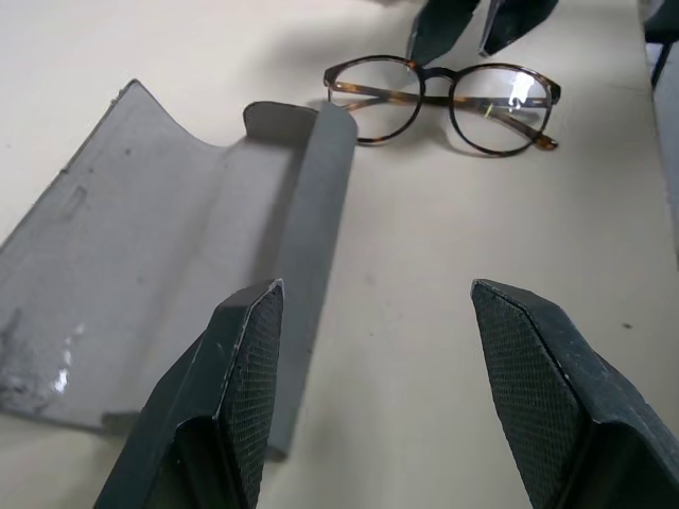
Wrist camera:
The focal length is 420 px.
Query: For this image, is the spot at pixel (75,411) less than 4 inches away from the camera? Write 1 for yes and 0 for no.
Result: 0
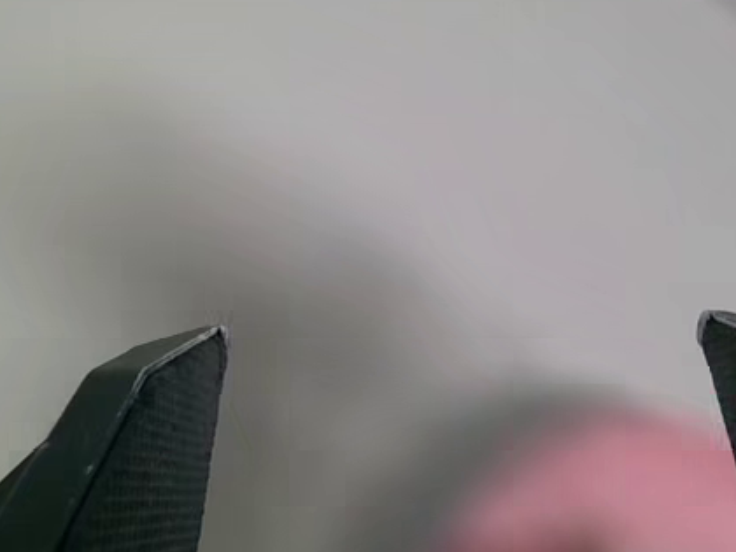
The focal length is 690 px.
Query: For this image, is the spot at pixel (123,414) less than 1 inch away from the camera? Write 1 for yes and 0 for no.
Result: 0
